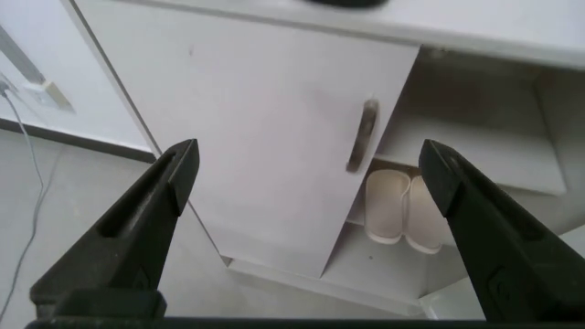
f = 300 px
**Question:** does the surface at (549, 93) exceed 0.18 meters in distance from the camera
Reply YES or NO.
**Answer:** YES

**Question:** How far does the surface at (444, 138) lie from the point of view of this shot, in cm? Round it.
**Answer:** About 44 centimeters

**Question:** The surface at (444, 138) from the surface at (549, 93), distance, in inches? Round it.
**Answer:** About 7 inches

